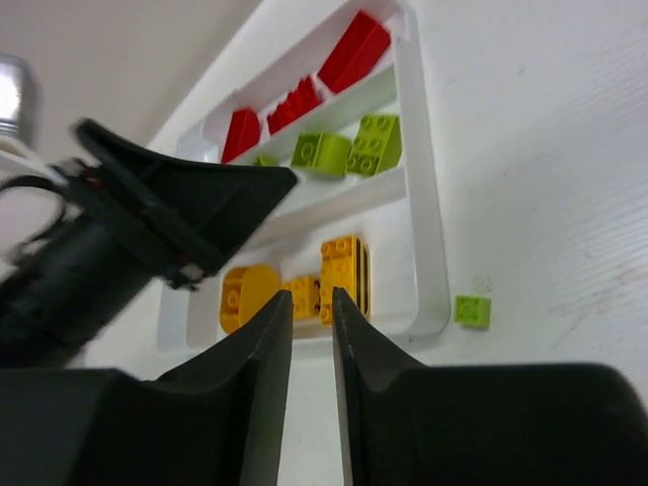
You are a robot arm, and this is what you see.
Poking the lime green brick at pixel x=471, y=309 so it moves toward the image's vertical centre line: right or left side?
Right
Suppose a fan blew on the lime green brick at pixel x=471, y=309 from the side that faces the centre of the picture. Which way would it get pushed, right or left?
Right
